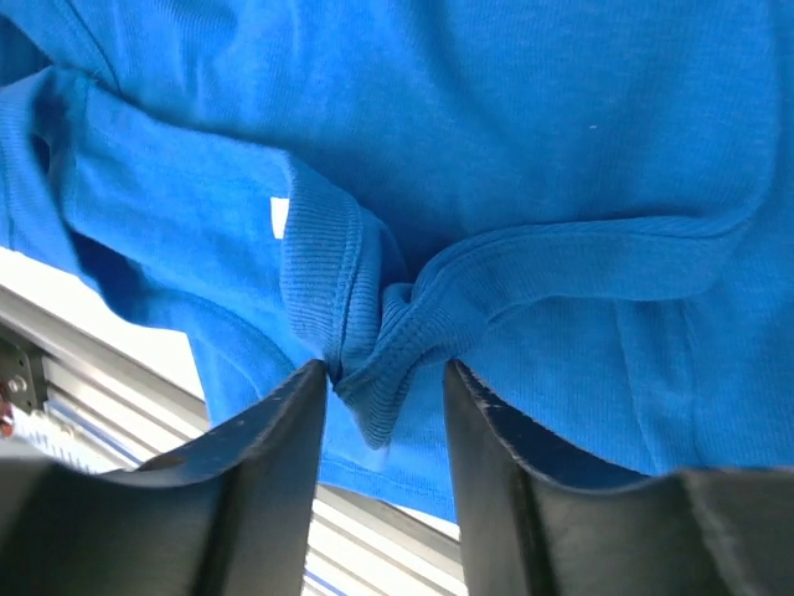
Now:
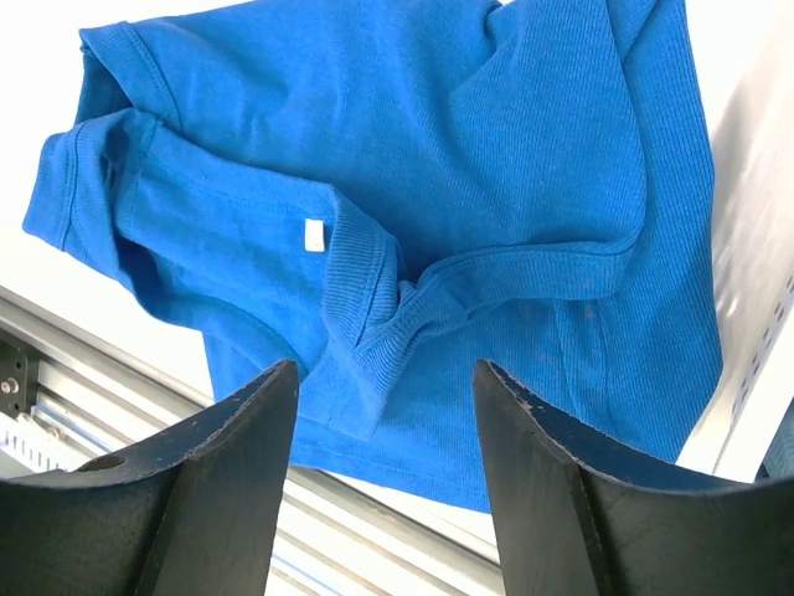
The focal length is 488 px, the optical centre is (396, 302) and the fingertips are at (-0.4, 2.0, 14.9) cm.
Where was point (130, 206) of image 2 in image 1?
[71, 192]
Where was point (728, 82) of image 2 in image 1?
out of view
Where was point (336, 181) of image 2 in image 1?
[304, 143]
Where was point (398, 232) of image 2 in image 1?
[390, 210]
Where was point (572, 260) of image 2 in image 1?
[644, 245]
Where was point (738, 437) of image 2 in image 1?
out of view
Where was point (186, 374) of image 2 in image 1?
[180, 378]
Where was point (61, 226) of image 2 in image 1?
[3, 227]
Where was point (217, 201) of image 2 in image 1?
[168, 179]
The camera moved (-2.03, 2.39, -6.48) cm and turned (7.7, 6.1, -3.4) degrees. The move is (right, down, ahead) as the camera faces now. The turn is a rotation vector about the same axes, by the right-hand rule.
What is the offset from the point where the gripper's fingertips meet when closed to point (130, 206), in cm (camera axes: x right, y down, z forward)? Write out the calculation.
Same point in image 1: (71, 192)
Lens distortion: small
With the camera's turn undone = (71, 192) rotated by (-7.7, -6.1, 3.4) degrees = (5, 232)
Parallax in x = 5 - 130 = -125 px
Pixels from centre = 5 - 396 = -391 px
Depth = (focal length * move right - pixels from centre * move ahead) / parallax = (488 * (-2.03) - (-391) * (-6.48)) / (-125) = (-990.64 - 2533.68) / (-125) = -3524.32 / (-125) = 28.2 cm
Right of the camera ≈ -15.6 cm
Down from the camera ≈ -5.6 cm
Offset = (right, down, depth) - fingertips = (-15.6, -5.6, 28.2) - (-0.4, 2.0, 14.9) = (-15.2, -7.6, 13.3) cm
Between the fingers? no
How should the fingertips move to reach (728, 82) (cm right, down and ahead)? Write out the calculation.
Same point in image 1: out of view, so can't triangulate
Depth by eye ≈ 19.5 cm
Right of the camera ≈ 13.5 cm
Down from the camera ≈ -8.9 cm
Offset = (right, down, depth) - fingertips = (13.5, -8.9, 19.5) - (-0.4, 2.0, 14.9) = (13.9, -10.9, 4.6) cm
Between the fingers? no
